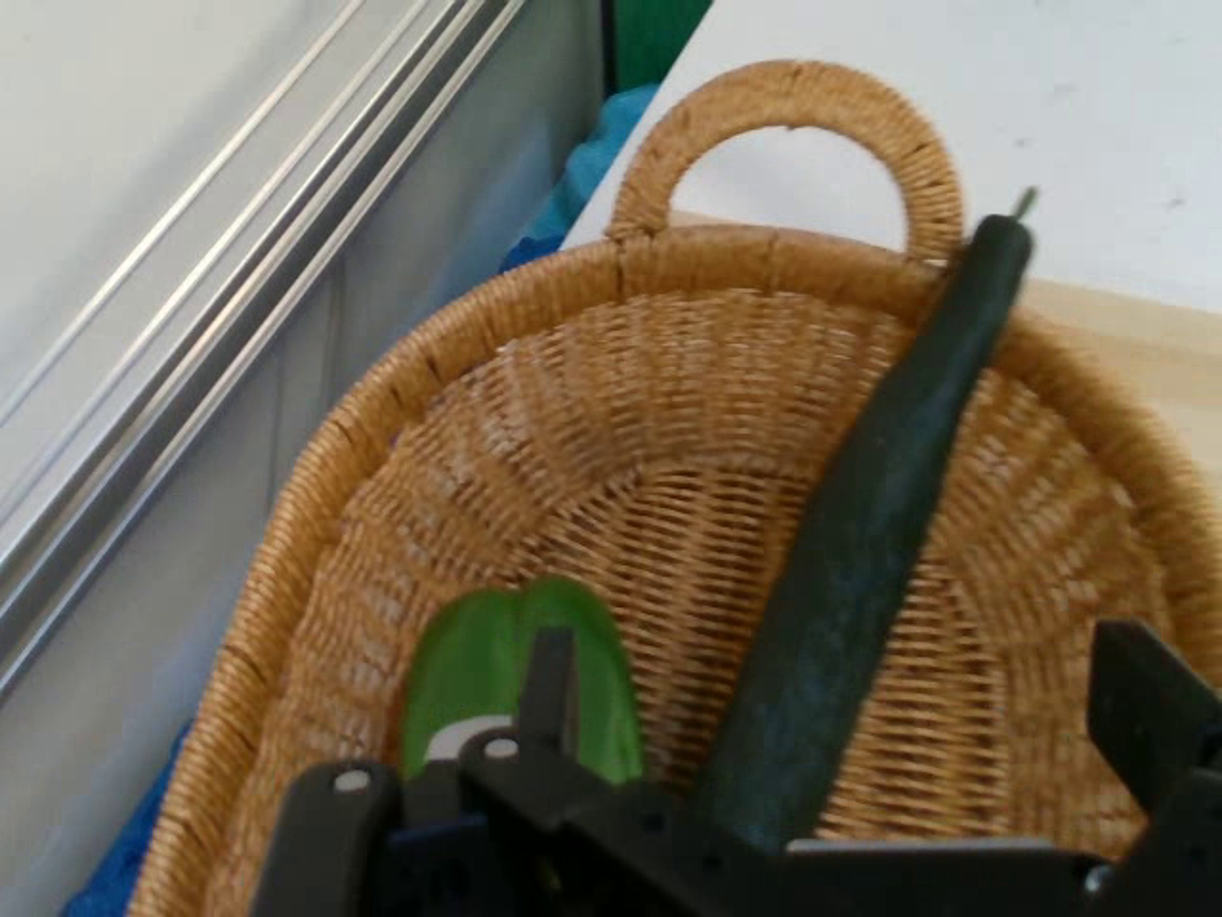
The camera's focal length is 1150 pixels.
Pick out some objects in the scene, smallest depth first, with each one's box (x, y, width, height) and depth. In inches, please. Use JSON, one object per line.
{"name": "green bell pepper", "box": [399, 577, 244, 206], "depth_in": 12.0}
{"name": "dark green cucumber", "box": [693, 216, 340, 636], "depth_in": 12.0}
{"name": "brown wicker basket", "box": [132, 63, 1090, 852], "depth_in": 15.7}
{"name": "blue cloth", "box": [63, 86, 594, 831], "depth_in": 22.5}

